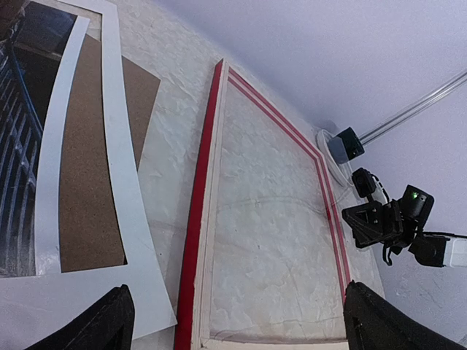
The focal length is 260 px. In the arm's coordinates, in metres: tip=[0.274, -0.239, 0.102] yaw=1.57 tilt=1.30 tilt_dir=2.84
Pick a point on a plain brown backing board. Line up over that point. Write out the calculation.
Plain brown backing board: pixel (91, 244)
Going straight down, the gripper lands at: (136, 318)
Offset right in the picture ~ -0.041 m
Offset up in the picture ~ 0.040 m
Picture right, in the arm's axes = (cos(yaw), sin(yaw)) = (cos(1.57), sin(1.57)) = (0.001, 1.000)
Picture up, in the arm's axes = (-sin(yaw), cos(yaw)) = (-1.000, 0.001)
Move = offset right * picture right + offset up * picture up = -0.041 * (0.001, 1.000) + 0.040 * (-1.000, 0.001) = (-0.040, -0.041) m
Goal = tip + move = (0.274, -0.239) + (-0.040, -0.041) = (0.234, -0.280) m
Length of the move = sqrt((-0.040)**2 + (-0.041)**2) = 0.057 m
Lined up before moving (within 0.02 m)? 0.057 >= 0.02, so no
